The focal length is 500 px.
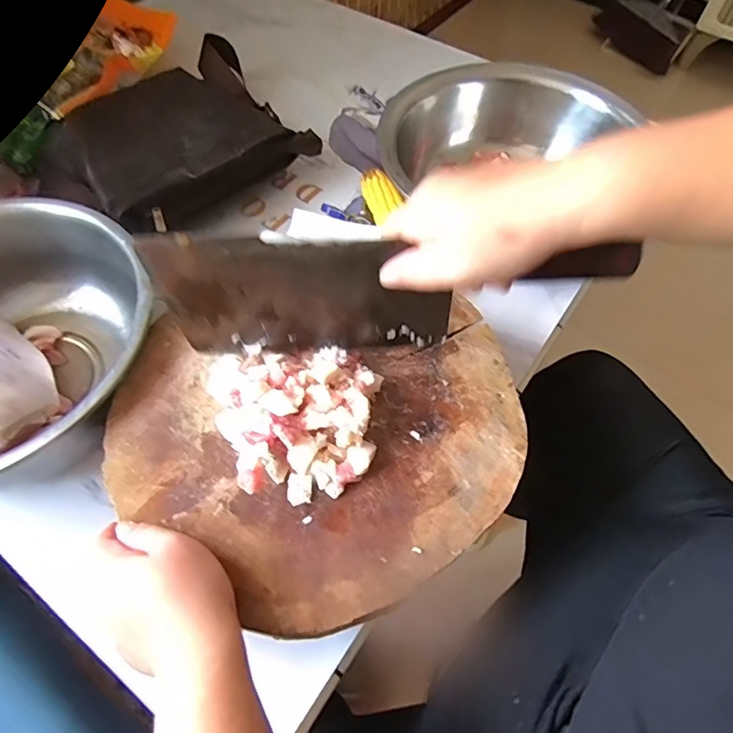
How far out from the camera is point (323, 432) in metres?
0.348

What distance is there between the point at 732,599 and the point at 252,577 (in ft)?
0.837

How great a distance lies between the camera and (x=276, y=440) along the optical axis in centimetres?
33.2

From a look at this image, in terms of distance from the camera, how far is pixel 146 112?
61.2 centimetres

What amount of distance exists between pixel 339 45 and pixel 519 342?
0.622 m

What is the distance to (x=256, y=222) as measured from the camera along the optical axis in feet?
2.005

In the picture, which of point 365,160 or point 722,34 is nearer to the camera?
point 365,160

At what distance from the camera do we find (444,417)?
1.252 ft

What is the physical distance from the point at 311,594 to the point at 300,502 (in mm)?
58

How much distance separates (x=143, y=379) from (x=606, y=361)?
20.70 inches

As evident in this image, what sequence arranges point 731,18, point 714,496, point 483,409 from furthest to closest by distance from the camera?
point 731,18 → point 714,496 → point 483,409

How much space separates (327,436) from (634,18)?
226.3cm

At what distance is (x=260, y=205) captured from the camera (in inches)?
24.67

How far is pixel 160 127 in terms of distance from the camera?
1.957 ft

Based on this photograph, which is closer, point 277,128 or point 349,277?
point 349,277

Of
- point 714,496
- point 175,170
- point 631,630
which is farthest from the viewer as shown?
point 175,170

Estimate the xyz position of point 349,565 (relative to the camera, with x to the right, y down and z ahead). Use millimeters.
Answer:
(-11, 130, 325)

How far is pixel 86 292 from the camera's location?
51.4 cm

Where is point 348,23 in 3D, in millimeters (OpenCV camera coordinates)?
(-32, -598, 871)

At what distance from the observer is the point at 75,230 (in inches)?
18.91

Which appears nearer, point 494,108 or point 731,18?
point 494,108

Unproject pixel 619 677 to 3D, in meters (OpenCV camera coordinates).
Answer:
(0.101, 0.124, 0.199)

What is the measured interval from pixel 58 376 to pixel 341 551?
0.357 m
